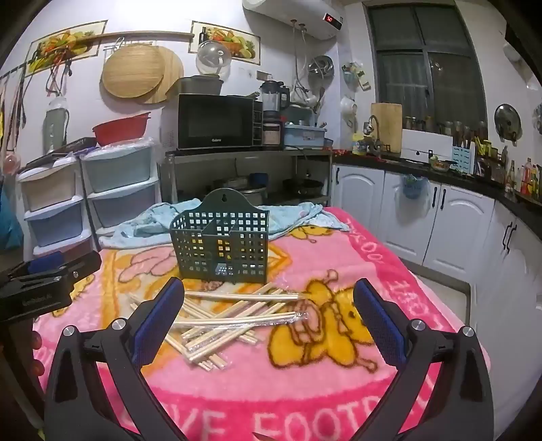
Point (178, 238) — depth? (Unit: cm) Roughly is fine.
Answer:
35 cm
Point (225, 203) — depth? (Unit: cm) Roughly is fine.
Answer:
39 cm
Point (247, 56) — depth? (Unit: cm) Roughly is fine.
Answer:
117 cm
Point (294, 62) — depth? (Unit: cm) Roughly is fine.
Answer:
143 cm
Point (331, 51) — depth? (Unit: cm) Roughly is fine.
Answer:
139 cm
Point (340, 173) — depth? (Unit: cm) Roughly is fine.
Answer:
148 cm
I'd like to know the distance between point (178, 238) and point (340, 173). (Unit: cm) Roughly is fine.
Answer:
139 cm
Give me the depth of point (290, 241). (Unit: cm) Roughly is fine.
Answer:
54 cm
